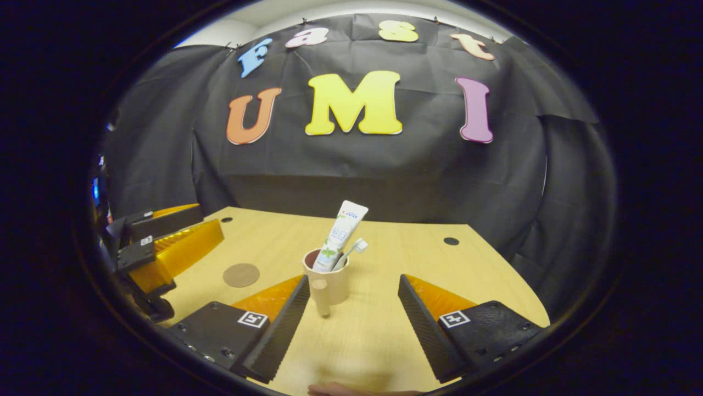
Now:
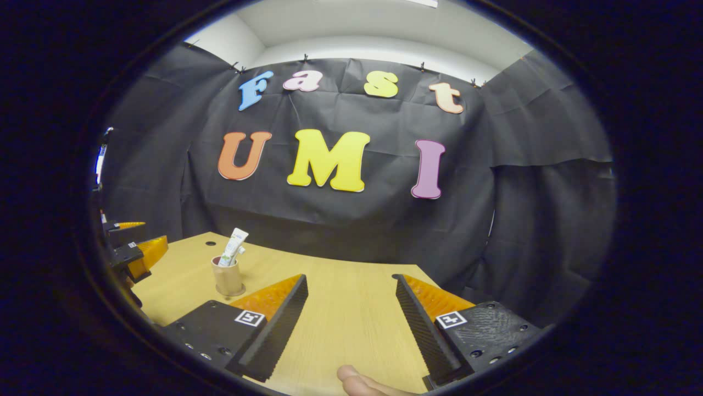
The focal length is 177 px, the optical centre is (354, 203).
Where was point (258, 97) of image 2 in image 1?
[260, 60]
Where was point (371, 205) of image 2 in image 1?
[414, 149]
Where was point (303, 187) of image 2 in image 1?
[326, 136]
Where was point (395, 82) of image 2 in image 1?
[413, 30]
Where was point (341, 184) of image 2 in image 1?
[373, 126]
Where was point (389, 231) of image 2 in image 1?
[438, 182]
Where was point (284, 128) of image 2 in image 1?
[295, 80]
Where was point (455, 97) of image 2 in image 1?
[481, 46]
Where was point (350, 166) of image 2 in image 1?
[381, 106]
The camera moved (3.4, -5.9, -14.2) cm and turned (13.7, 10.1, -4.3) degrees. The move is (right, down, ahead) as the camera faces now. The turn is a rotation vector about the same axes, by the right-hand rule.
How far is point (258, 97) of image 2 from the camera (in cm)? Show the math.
In image 1: (260, 60)
Lens distortion: too large to triangulate
Estimated depth ~ 77.7 cm
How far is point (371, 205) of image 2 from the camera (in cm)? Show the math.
In image 1: (414, 149)
Lens distortion: too large to triangulate
Estimated depth ~ 72.0 cm
